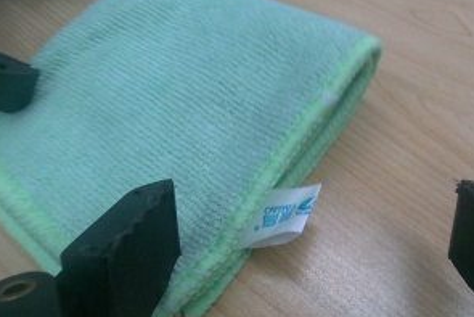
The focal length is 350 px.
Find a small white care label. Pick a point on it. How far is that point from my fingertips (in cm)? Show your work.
Where the fingertips would meet: at (311, 198), depth ≈ 11.2 cm
Small white care label: at (278, 222), depth ≈ 9.3 cm
Ahead = object depth − fingertip depth = 9.3 − 11.2 = -1.9 cm
Right of the fingertips ≈ -1.0 cm
Down from the fingertips ≈ 0.5 cm
Distance = √(ahead² + right² + down²) = √((-1.9)² + (-1.0)² + 0.5²) = 2.2 cm
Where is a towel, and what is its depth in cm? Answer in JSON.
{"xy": [204, 81], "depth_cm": 11.8}
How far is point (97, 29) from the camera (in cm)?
14.0
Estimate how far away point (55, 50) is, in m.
0.139
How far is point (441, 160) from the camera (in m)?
0.132
